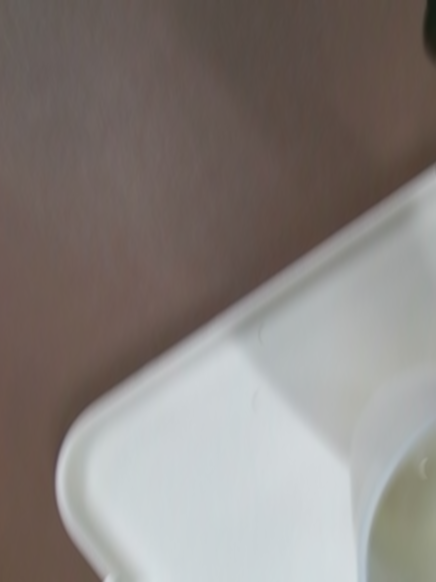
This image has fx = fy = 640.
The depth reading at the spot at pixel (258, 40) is 22.6 cm.
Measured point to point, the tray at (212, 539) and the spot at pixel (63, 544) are 5.6 cm apart.
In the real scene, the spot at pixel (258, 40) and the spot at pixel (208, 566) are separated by 18.7 cm, point to point.
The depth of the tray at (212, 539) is 22.7 cm.
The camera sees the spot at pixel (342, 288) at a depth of 22.3 cm.
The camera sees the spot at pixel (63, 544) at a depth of 23.3 cm.
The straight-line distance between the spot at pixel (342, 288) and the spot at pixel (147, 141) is 8.5 cm.
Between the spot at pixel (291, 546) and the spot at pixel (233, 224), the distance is 11.8 cm.
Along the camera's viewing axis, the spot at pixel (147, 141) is 22.9 cm out.
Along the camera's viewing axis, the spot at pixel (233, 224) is 22.8 cm out.
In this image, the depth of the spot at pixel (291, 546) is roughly 22.5 cm.
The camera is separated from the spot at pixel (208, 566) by 22.7 cm.
